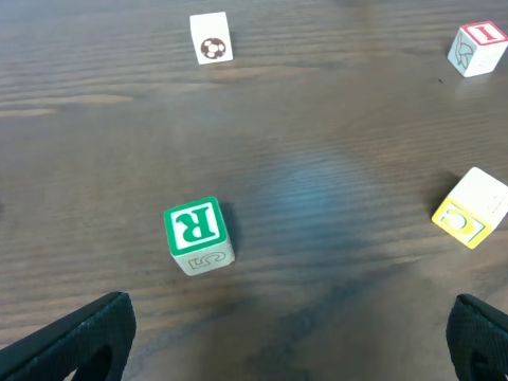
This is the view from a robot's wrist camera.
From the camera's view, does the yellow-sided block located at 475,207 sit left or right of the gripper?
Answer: right
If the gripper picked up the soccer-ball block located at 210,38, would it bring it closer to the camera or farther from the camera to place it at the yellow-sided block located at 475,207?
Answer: closer
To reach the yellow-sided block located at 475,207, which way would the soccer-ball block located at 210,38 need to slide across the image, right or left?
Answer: right
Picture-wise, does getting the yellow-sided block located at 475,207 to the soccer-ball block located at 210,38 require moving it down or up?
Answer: up
